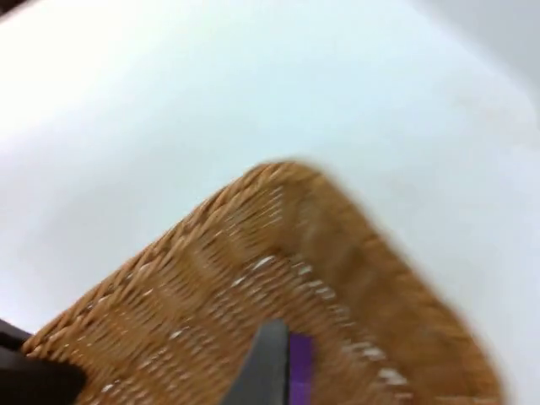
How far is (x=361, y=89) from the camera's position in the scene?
537 millimetres

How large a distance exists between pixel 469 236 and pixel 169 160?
29.4cm

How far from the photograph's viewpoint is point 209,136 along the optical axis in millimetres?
516

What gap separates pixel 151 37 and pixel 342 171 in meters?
0.255

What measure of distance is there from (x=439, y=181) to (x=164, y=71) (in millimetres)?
303

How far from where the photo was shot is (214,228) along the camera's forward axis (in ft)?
1.036

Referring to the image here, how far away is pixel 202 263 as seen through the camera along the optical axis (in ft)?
1.099

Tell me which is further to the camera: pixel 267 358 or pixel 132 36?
pixel 132 36

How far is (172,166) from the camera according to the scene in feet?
1.653

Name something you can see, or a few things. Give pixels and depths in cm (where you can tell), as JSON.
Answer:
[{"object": "woven wicker basket", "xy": [278, 288], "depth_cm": 39.5}, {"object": "purple block", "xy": [298, 371]}, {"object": "white desk", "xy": [169, 110], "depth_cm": 52.6}]

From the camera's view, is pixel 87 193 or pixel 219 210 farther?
pixel 87 193

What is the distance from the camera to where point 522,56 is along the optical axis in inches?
21.82

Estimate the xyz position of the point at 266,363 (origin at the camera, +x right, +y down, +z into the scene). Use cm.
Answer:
(-0.1, 2.7, 9.4)

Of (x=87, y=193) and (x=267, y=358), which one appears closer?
(x=267, y=358)

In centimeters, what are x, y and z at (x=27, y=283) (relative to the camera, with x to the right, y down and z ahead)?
(-21.4, 5.9, 46.1)

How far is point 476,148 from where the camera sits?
0.514 metres

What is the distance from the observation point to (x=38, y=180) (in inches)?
19.57

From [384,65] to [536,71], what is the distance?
0.160 metres
